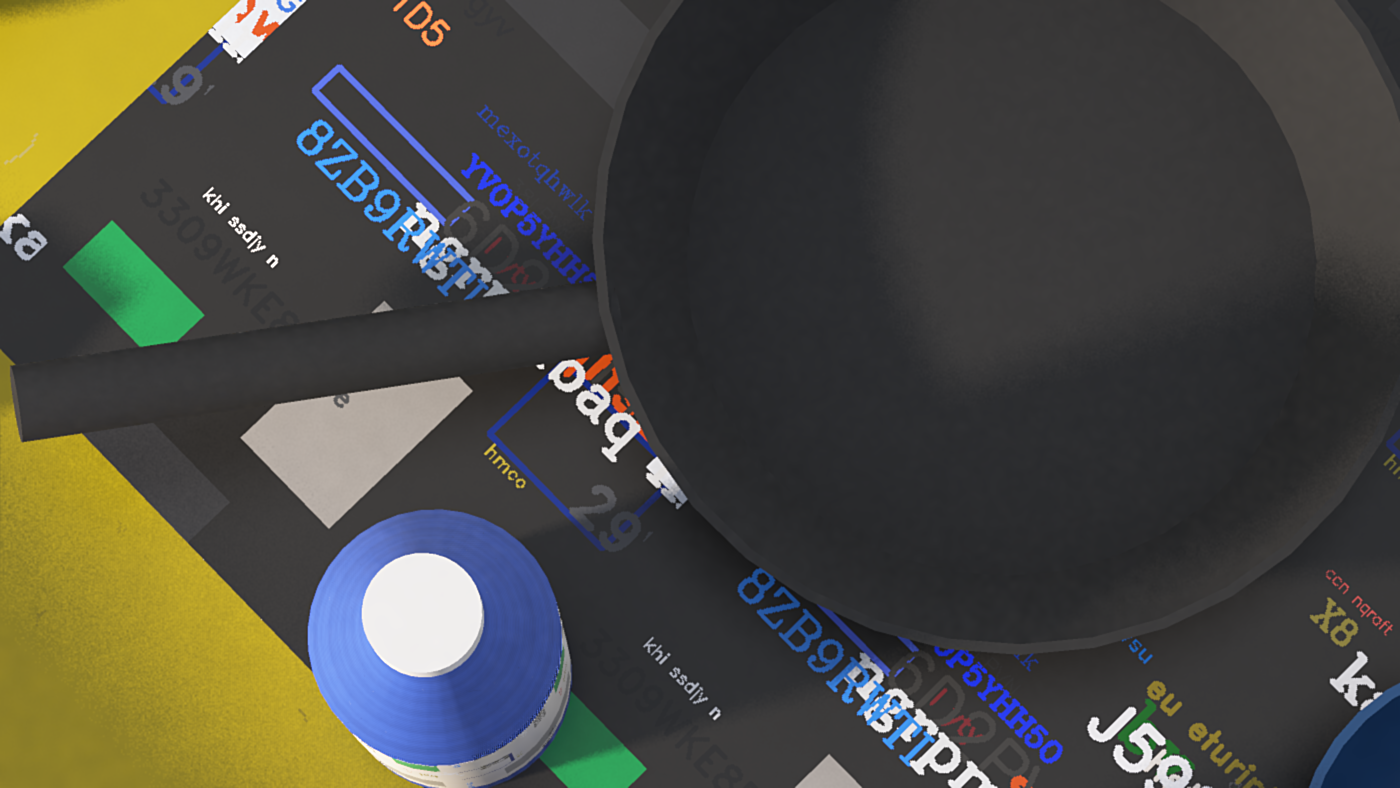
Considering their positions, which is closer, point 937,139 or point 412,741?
point 412,741

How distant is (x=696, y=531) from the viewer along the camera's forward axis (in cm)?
127.8

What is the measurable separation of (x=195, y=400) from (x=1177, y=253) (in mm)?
293

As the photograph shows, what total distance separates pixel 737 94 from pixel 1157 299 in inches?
5.44

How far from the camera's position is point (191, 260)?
1289 mm

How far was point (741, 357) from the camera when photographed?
1282 millimetres

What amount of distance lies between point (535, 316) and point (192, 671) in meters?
0.148

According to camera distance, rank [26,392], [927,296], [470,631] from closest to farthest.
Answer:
[470,631]
[26,392]
[927,296]

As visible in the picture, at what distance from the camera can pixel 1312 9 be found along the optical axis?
4.150 feet

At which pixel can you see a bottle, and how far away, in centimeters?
(442, 649), 108.9 centimeters

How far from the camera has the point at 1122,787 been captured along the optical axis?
4.157 ft

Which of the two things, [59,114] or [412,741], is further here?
[59,114]

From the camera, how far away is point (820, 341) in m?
1.283

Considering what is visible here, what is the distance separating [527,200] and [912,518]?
5.83 inches

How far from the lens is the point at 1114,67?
129.6cm

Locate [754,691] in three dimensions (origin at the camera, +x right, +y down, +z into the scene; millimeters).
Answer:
(16, 87, 1271)

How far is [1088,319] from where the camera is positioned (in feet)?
4.213

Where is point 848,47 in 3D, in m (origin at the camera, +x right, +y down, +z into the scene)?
(0.044, -0.103, 1.296)
